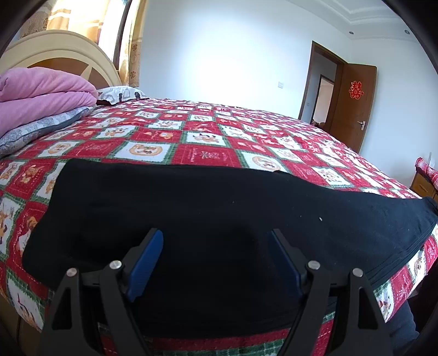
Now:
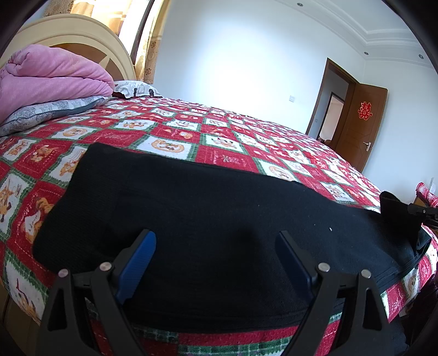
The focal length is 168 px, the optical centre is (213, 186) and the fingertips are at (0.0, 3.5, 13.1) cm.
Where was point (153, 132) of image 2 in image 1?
[133, 137]
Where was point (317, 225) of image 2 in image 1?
[306, 216]
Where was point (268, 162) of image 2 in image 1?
[253, 153]
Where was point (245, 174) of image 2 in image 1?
[224, 170]
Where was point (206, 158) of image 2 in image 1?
[184, 157]
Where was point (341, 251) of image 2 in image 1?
[333, 244]
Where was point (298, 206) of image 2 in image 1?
[281, 199]
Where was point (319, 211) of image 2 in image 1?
[307, 201]
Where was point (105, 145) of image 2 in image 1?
[81, 159]
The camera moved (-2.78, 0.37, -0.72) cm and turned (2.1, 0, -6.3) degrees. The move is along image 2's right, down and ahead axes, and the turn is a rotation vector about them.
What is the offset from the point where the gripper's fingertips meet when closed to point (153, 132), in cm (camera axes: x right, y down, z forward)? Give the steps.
In image 1: (133, 137)
Lens distortion: too large to triangulate
Estimated depth ≈ 29.4 cm
Right of the camera ≈ -11.5 cm
Down from the camera ≈ -10.3 cm
From the fingertips = (right, down, depth) - fingertips = (-11.5, -10.3, 29.4) - (0.0, 3.5, 13.1) = (-11.5, -13.8, 16.3) cm
Between the fingers? no
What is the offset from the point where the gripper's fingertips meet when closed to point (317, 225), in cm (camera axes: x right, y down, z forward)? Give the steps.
In image 1: (306, 216)
Lens distortion: too large to triangulate
Estimated depth ≈ 16.0 cm
Right of the camera ≈ 11.8 cm
Down from the camera ≈ 4.4 cm
From the fingertips = (right, down, depth) - fingertips = (11.8, 4.4, 16.0) - (0.0, 3.5, 13.1) = (11.8, 0.9, 2.9) cm
Between the fingers? no
